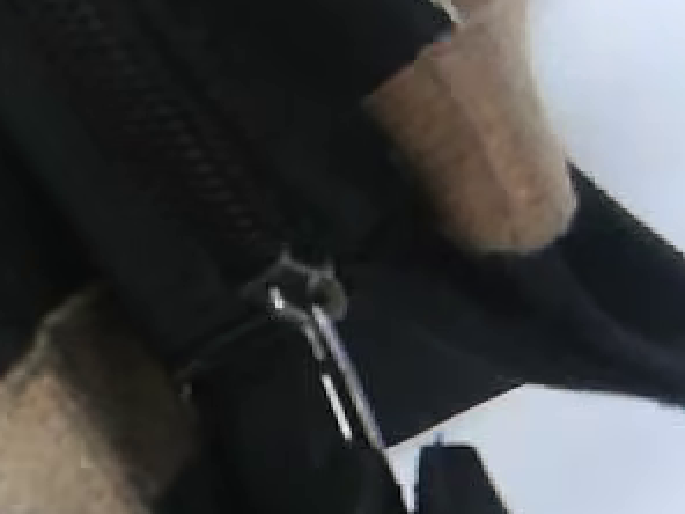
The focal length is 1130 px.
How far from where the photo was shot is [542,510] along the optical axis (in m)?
0.332

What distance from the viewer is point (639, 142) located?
0.327 m

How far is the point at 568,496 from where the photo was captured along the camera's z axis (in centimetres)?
33.2

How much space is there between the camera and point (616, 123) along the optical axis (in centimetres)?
32.7

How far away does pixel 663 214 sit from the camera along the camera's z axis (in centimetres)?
32.8

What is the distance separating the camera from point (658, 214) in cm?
32.9
